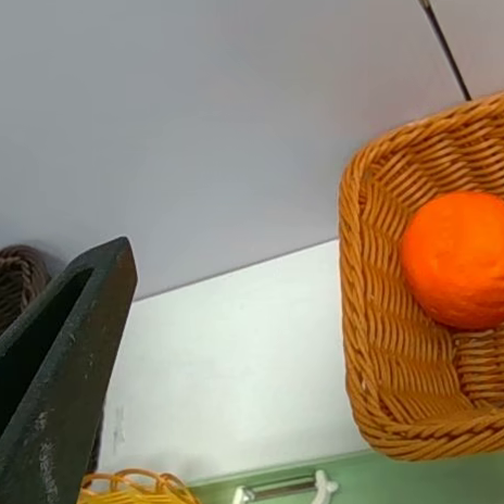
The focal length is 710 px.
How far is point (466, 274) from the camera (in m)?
0.37
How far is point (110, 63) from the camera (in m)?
0.38
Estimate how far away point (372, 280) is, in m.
0.39
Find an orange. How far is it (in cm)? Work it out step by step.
Position in the image: (467, 238)
Endpoints: (468, 191), (468, 329)
Size in pixels = 329 − 191 = 138 px
True size ≈ 7.5 cm
Distance from the camera = focal length × true size / size in pixels = 710 × 7.5 / 138 = 38.6 cm
